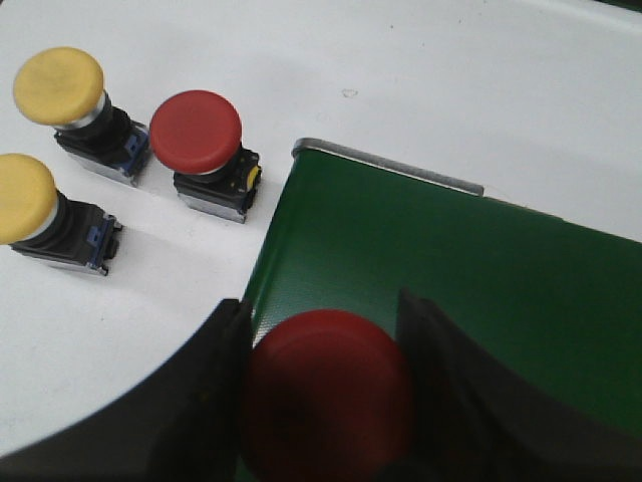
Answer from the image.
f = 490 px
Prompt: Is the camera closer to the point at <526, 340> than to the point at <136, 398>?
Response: no

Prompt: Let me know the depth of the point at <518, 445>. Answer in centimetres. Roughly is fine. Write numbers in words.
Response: six centimetres

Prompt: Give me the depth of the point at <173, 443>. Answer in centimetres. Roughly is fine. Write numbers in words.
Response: seven centimetres

